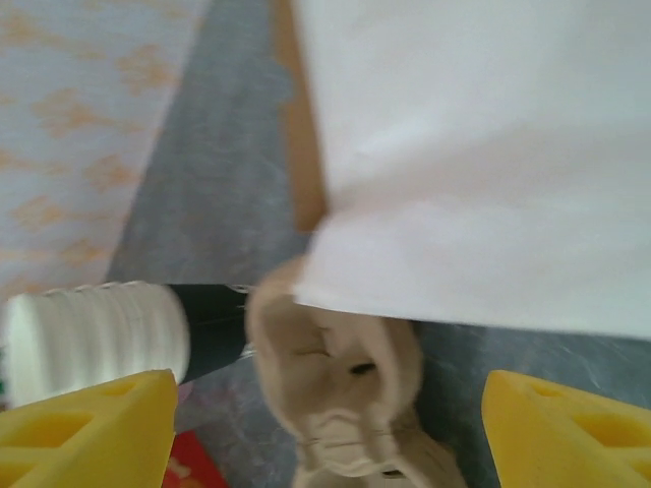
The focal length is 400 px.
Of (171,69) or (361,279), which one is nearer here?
(361,279)

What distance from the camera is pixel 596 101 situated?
159mm

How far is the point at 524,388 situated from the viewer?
7.9 centimetres

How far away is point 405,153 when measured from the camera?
228 millimetres

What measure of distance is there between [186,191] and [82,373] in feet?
0.841

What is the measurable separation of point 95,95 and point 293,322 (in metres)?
0.348

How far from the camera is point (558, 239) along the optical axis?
0.151m

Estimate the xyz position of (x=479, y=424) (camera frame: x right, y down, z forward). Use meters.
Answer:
(0.091, 0.111, 0.239)

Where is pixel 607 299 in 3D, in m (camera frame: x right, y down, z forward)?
(0.094, 0.020, 0.133)

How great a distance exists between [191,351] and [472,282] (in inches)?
8.01

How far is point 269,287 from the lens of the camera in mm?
257

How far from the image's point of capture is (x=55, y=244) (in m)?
0.528

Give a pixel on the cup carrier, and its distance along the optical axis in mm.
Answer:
[341,371], 269 mm

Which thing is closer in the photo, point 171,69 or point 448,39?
point 448,39

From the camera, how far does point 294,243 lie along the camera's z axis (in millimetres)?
337

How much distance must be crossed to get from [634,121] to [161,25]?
1.416 feet

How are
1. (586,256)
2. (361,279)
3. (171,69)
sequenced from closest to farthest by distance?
(586,256)
(361,279)
(171,69)

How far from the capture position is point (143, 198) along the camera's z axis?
1.680 ft
